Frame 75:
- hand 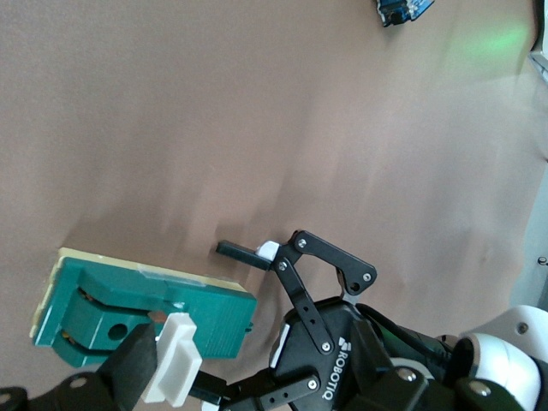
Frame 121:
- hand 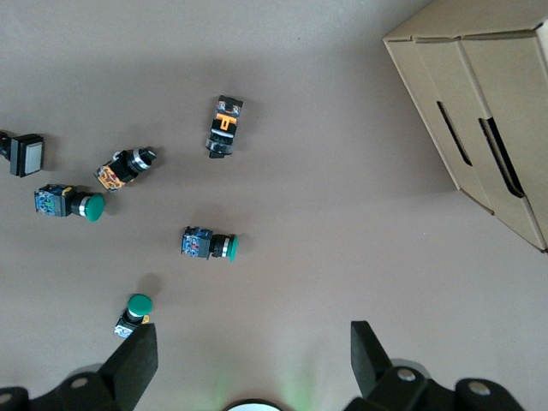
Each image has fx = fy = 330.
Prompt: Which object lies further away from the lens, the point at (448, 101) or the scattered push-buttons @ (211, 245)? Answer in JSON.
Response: {"value": "scattered push-buttons @ (211, 245)"}

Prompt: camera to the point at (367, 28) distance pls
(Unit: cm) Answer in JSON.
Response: {"value_cm": 38.6}

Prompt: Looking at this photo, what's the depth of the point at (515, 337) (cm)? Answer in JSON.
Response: {"value_cm": 62.3}

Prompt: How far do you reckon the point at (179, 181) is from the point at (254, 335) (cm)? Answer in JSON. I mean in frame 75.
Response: {"value_cm": 14.0}

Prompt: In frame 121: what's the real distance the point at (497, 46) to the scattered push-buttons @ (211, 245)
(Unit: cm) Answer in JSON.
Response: {"value_cm": 39.6}

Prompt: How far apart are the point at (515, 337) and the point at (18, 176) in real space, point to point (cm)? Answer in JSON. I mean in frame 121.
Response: {"value_cm": 87.5}

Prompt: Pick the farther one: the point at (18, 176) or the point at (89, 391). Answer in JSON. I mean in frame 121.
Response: {"value": "point at (18, 176)"}

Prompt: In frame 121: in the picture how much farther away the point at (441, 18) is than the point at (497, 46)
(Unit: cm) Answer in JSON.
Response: {"value_cm": 9.0}

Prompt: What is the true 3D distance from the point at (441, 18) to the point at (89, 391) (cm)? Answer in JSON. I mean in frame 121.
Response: {"value_cm": 36.2}

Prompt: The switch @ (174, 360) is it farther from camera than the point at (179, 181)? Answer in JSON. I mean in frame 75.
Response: {"value": false}

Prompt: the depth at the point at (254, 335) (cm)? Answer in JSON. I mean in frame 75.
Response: {"value_cm": 26.7}

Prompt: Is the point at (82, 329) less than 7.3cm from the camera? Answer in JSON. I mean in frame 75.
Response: {"value": false}

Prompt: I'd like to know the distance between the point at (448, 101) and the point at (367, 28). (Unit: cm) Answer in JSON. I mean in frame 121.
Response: {"value_cm": 13.7}

